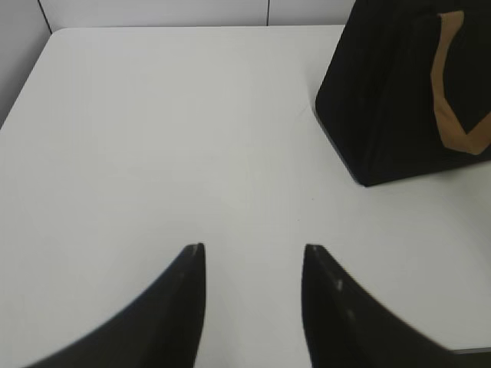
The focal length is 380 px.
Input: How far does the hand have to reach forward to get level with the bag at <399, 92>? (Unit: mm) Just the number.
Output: 280
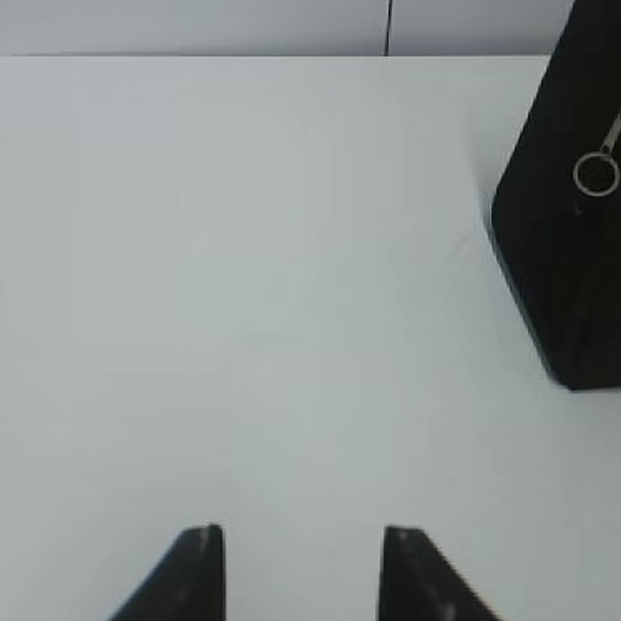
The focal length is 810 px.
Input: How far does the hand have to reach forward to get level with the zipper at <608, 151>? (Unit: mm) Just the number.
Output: 296
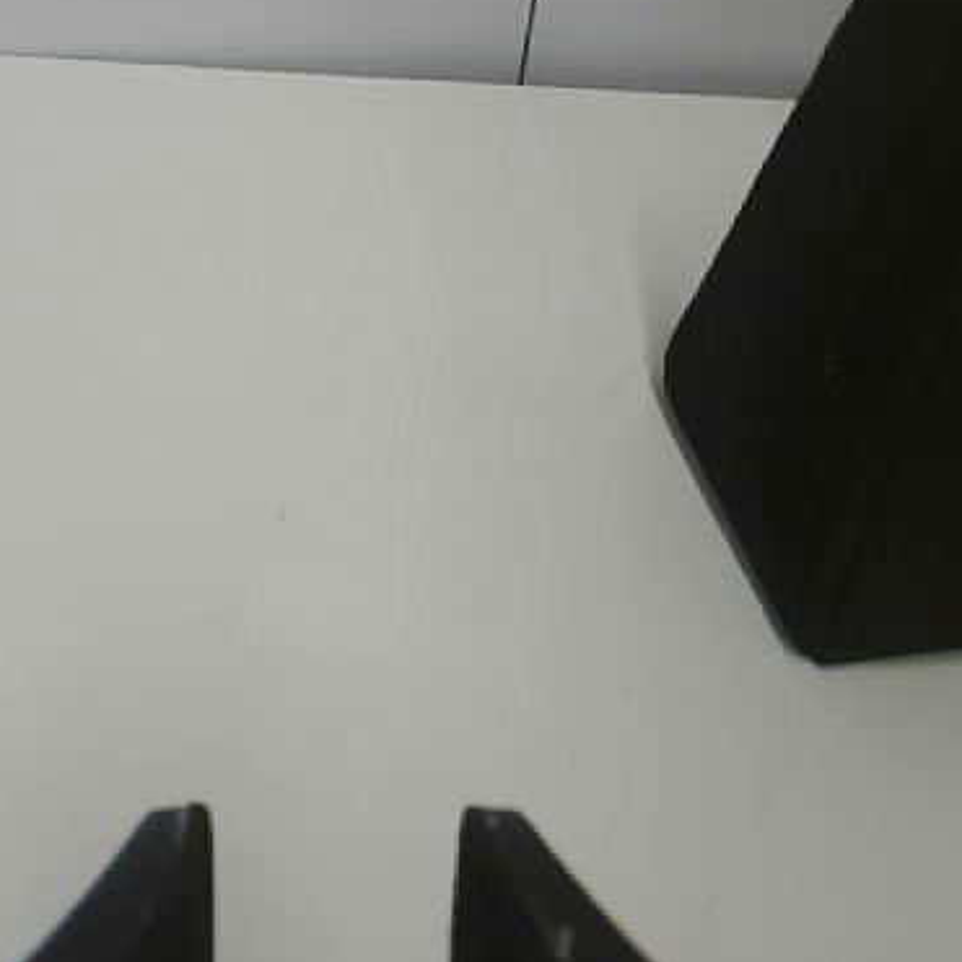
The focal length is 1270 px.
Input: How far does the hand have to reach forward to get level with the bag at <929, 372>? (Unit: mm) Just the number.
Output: 268
